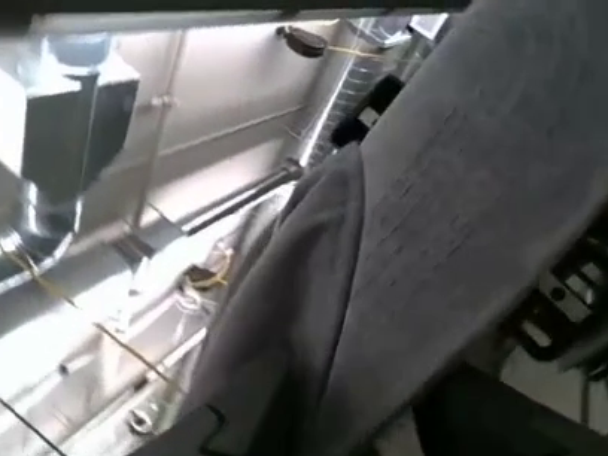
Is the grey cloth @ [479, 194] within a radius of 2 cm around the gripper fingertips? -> No
